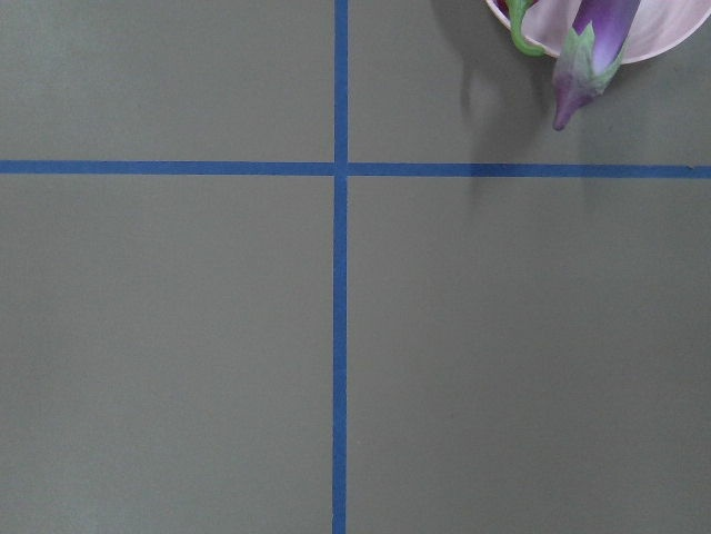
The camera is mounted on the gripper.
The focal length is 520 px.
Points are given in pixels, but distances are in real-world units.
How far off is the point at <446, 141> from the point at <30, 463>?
39.6 centimeters
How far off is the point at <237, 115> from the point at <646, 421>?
38.8 centimeters
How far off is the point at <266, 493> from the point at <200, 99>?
30.1 centimeters
